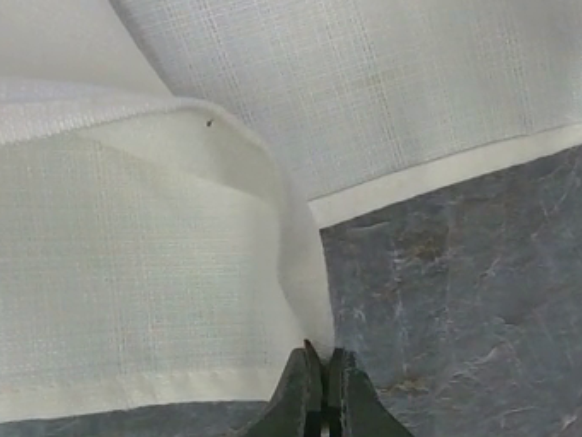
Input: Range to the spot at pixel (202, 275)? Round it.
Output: 0.18 m
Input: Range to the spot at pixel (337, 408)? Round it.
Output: 0.11 m
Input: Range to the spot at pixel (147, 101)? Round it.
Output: 0.16 m
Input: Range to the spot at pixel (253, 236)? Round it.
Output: 0.18 m
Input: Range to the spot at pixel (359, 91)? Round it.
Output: 0.18 m
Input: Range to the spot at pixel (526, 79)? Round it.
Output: 0.19 m
